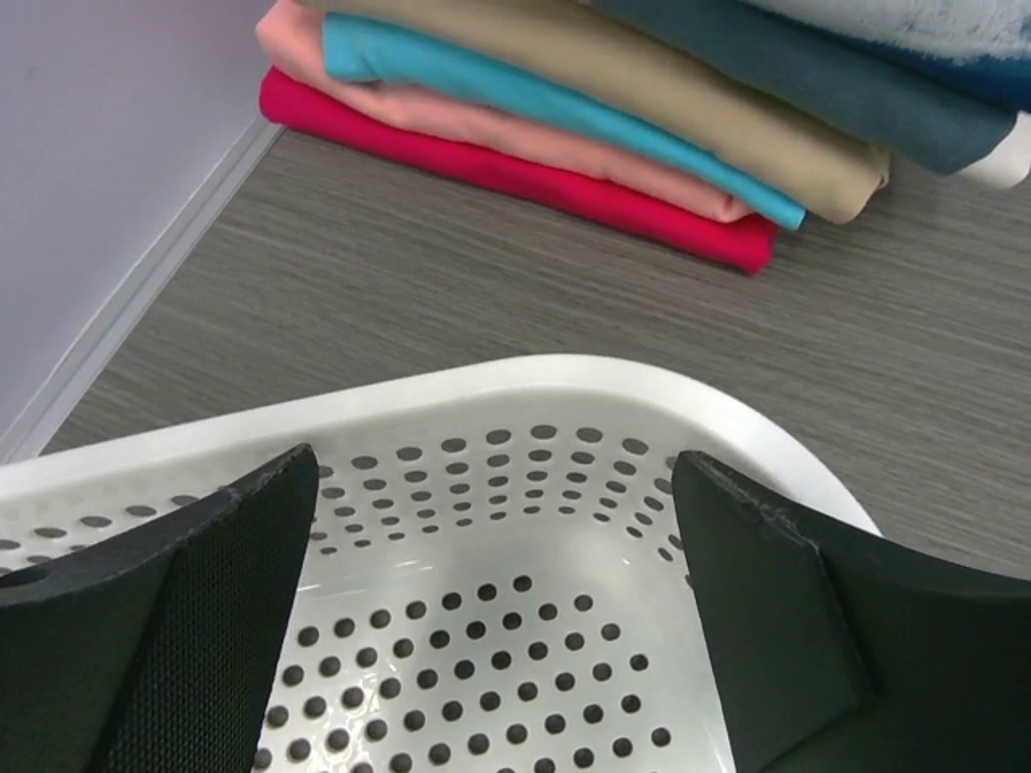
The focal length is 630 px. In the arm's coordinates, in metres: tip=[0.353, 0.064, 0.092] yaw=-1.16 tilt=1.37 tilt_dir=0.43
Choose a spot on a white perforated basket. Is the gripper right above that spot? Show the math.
White perforated basket: pixel (495, 615)
Where the gripper would land: (517, 538)
Offset right in the image ~ -0.007 m
Offset up in the image ~ -0.022 m
Image right, in the arm's axes = (cos(yaw), sin(yaw)) = (cos(-1.16), sin(-1.16)) = (0.399, -0.917)
Image up, in the arm's axes = (-sin(yaw), cos(yaw)) = (0.917, 0.399)
Move = offset right * image right + offset up * image up = -0.007 * (0.399, -0.917) + (-0.022) * (0.917, 0.399) = (-0.023, -0.002) m
Goal = tip + move = (0.353, 0.064) + (-0.023, -0.002) = (0.330, 0.062) m
Length of the move = sqrt((-0.023)**2 + (-0.002)**2) = 0.023 m
Lined up (within 0.02 m)? 0.023 >= 0.02, so no
